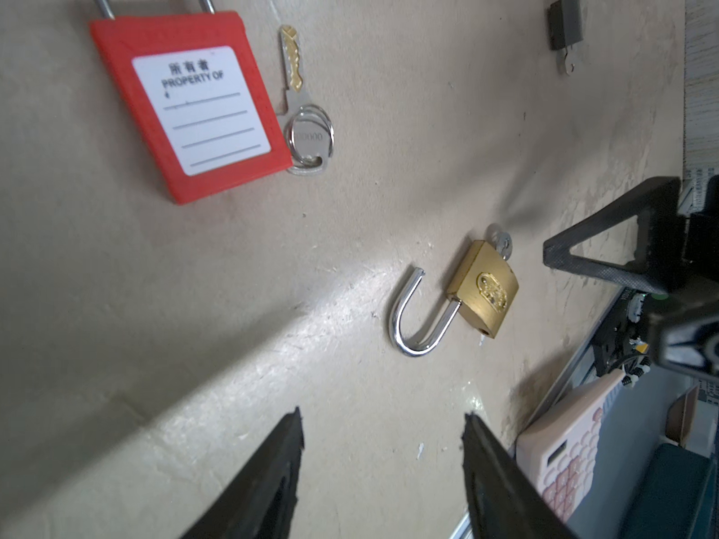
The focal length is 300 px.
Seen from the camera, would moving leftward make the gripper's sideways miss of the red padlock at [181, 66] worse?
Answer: No.
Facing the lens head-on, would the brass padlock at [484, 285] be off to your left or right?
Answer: Left.
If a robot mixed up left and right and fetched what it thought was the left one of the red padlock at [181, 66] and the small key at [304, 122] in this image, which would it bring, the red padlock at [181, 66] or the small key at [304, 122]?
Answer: The small key.
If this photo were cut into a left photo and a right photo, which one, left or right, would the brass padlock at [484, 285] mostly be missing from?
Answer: Left.
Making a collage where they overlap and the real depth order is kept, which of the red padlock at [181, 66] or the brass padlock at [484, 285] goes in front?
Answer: The red padlock.
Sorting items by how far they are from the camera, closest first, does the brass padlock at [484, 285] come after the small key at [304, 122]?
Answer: Yes.
